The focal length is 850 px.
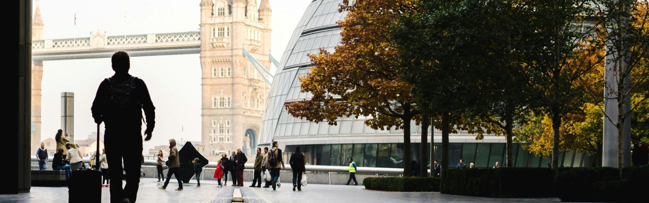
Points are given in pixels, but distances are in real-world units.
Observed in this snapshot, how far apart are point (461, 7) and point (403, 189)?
917 centimetres

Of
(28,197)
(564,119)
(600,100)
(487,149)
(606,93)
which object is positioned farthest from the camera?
(487,149)

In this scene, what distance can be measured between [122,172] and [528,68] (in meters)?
16.4

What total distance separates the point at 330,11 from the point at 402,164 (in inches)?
524

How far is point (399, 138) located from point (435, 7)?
38.5 m

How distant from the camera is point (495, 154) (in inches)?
2402

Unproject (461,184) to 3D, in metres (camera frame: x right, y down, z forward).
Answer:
(3.76, 2.29, 23.36)

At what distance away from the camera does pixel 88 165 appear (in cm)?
5309

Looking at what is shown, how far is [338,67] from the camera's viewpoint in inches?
1248

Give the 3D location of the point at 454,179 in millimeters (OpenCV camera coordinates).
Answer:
(3665, 2212, 24047)

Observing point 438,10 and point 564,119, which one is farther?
point 564,119

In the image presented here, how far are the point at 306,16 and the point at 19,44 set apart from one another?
5215 centimetres

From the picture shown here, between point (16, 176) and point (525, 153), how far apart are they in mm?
47445

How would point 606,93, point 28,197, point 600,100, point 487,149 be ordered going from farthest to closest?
point 487,149 > point 600,100 > point 606,93 > point 28,197

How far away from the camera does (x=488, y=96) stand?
22312 mm

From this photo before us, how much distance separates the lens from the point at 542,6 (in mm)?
21844

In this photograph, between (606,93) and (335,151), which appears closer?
(606,93)

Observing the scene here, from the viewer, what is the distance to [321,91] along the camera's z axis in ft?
107

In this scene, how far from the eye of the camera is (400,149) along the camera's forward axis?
61.4 meters

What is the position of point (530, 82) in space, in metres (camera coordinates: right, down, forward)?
(6.27, -0.59, 25.94)

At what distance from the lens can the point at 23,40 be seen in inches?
712

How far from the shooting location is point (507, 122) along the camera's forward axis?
2412cm
